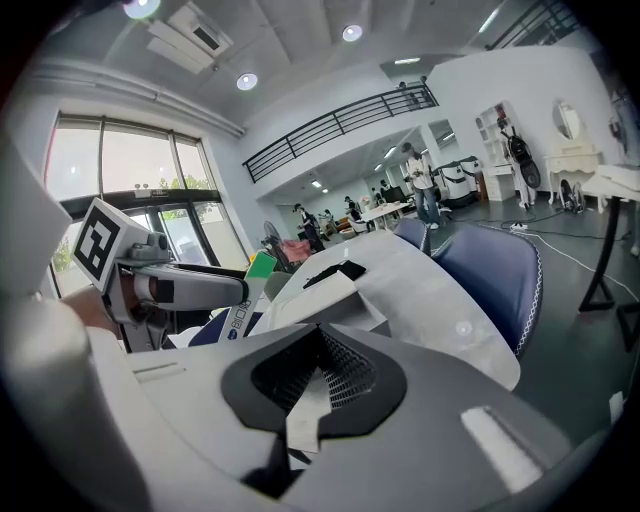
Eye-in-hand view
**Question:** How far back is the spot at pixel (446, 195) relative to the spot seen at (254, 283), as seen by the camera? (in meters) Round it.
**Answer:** 2.6 metres.

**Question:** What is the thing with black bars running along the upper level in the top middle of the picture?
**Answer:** It is a black metal railing along a balcony.

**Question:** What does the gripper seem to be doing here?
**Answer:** It seems to be handling a white box with a green end at the table.

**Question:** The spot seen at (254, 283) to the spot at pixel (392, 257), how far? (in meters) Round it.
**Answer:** 0.6 metres.

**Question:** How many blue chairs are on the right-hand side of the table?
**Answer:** Two chairs

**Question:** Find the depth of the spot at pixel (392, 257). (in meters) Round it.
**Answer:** 0.6 metres.

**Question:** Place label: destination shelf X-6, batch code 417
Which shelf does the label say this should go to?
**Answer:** Shelf X-6

